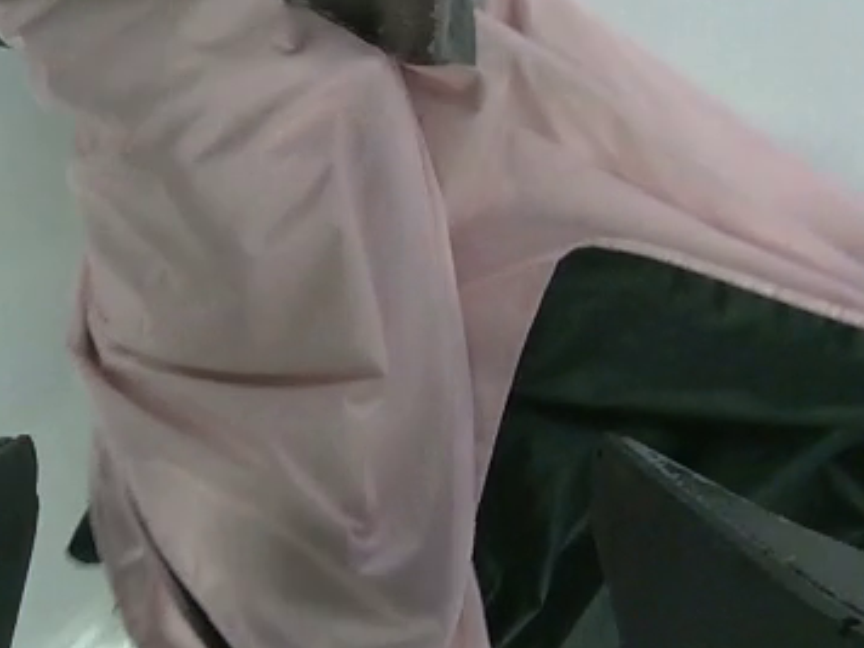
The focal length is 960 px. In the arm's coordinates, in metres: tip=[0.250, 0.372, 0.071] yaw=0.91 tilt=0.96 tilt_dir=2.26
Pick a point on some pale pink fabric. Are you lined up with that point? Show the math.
Pale pink fabric: pixel (333, 231)
Going straight down, the gripper lands at: (307, 452)
Gap right in the image ≈ 0.002 m
Gap up in the image ≈ 0.033 m
Image right, in the arm's axes = (cos(yaw), sin(yaw)) = (cos(0.91), sin(0.91)) = (0.614, 0.790)
Image up, in the arm's axes = (-sin(yaw), cos(yaw)) = (-0.790, 0.614)
Move = gap right × image right + gap up × image up = 0.002 × (0.614, 0.790) + 0.033 × (-0.790, 0.614) = (-0.025, 0.022) m
Goal = tip + move = (0.250, 0.372) + (-0.025, 0.022) = (0.225, 0.394) m
Length of the move = √((-0.025)² + 0.022²) = 0.033 m
Lined up (within 0.02 m)? 0.033 ≥ 0.02, so no
